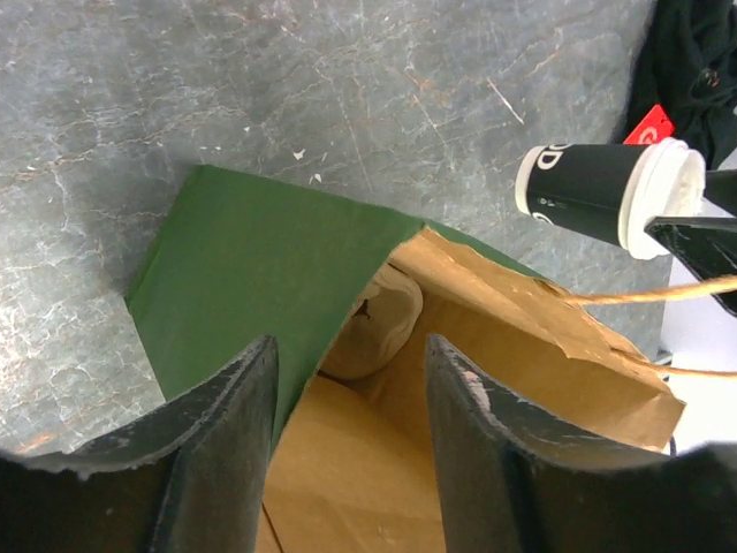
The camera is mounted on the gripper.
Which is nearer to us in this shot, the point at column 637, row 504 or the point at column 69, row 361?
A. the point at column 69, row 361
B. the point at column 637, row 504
B. the point at column 637, row 504
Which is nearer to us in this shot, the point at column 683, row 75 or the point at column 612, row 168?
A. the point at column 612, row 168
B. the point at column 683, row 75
A. the point at column 612, row 168
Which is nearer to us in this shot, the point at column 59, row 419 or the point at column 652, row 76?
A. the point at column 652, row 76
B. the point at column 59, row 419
B. the point at column 59, row 419
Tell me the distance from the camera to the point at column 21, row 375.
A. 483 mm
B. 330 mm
B. 330 mm
